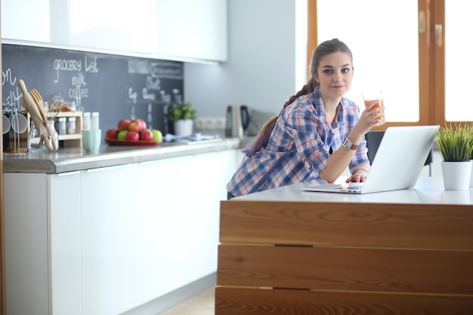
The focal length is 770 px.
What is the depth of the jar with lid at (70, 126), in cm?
381.1
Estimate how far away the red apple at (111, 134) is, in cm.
421.1
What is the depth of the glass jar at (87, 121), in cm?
403.5
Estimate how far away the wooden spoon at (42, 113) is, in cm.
346.7
